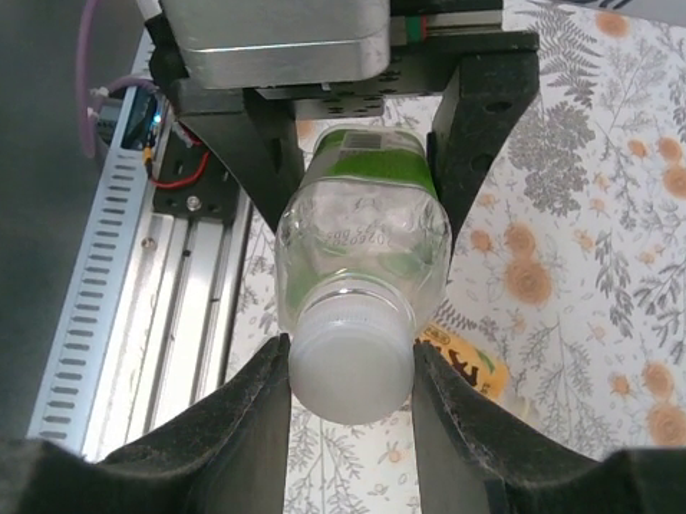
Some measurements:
- If I'm looking through this camera, how far away is the white cap at (x=352, y=362)? Tell me briefly.
- Estimated at 13.5 centimetres.
- If I'm looking through this camera, how far away is the yellow label at (x=480, y=369)? Tell me briefly.
- Estimated at 41.4 centimetres.
- Right or left: which way to slide the gripper toward the yellow label at (x=480, y=369)? Tell me briefly.
- Right, judging by the image.
